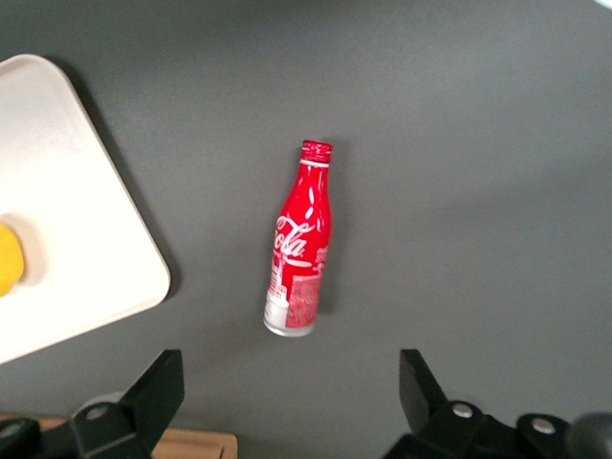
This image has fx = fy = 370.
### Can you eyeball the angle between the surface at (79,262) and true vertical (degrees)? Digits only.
90

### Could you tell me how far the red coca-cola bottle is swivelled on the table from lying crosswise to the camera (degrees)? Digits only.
82

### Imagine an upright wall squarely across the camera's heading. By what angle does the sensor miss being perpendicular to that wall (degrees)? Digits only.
15

